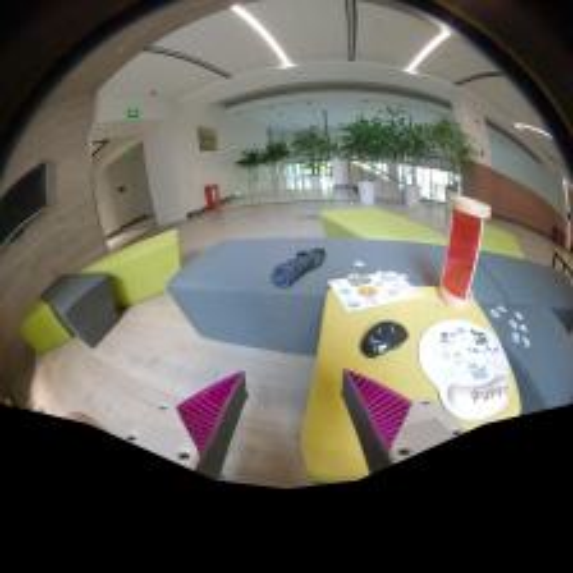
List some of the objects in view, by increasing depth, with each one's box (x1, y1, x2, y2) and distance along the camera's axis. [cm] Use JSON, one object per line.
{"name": "red cylindrical container", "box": [440, 197, 491, 310], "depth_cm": 34.6}
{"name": "black computer mouse", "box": [361, 322, 409, 358], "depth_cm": 36.1}
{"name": "sticker sheet", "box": [327, 271, 422, 312], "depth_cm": 53.9}
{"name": "gray ottoman", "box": [166, 238, 509, 356], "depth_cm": 75.9}
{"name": "yellow-green bench", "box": [320, 207, 524, 258], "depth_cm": 118.5}
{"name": "green potted plant", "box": [379, 105, 430, 207], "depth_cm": 296.9}
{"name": "green potted plant", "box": [338, 118, 381, 205], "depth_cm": 312.3}
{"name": "framed wall picture", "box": [197, 128, 217, 151], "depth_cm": 455.8}
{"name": "red fire extinguisher box", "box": [205, 184, 220, 210], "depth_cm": 491.4}
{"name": "green potted plant", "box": [292, 128, 333, 189], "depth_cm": 533.5}
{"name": "green potted plant", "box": [263, 141, 292, 189], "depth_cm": 559.3}
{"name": "green potted plant", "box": [235, 146, 263, 194], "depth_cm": 581.3}

